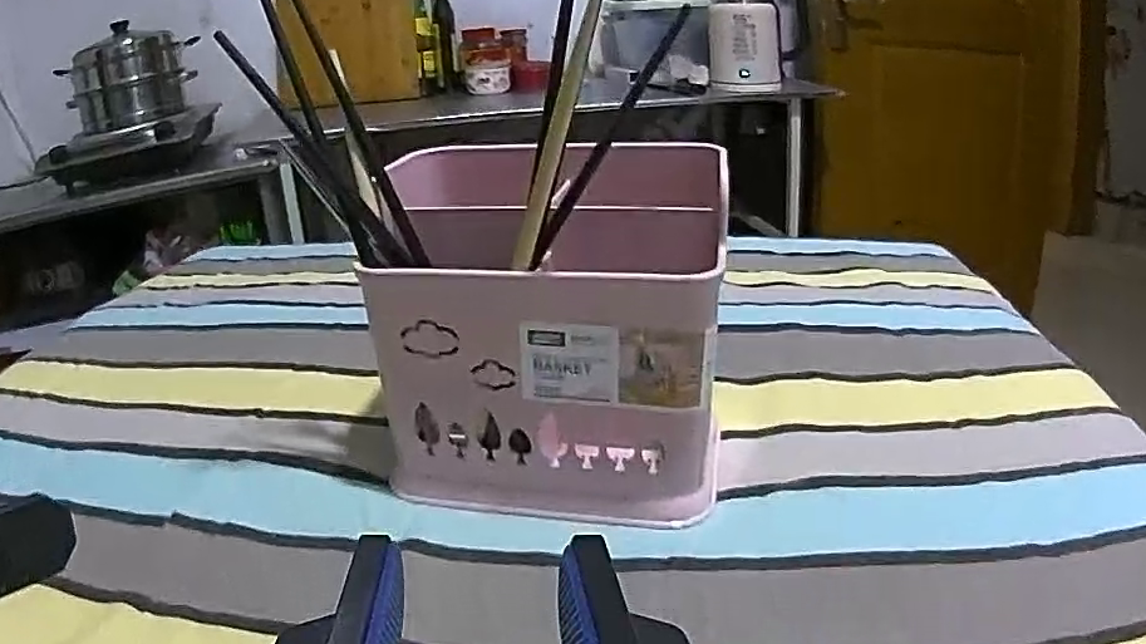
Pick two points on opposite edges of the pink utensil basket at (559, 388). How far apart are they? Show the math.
Physical size ≈ 13.6 cm
Edge pixels: (369, 321), (714, 336)
Apparent size = √((714 − 369)² + (336 − 321)²) = 345 px
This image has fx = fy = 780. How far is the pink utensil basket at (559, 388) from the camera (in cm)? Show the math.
Distance = focal length × physical size / apparent size = 780 × 13.6 / 345 = 30.7 cm
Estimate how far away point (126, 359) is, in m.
0.505
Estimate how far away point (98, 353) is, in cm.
52.0
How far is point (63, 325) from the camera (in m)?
1.390
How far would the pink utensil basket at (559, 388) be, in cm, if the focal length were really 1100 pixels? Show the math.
Distance = focal length × physical size / apparent size = 1100 × 13.6 / 345 = 43.4 cm
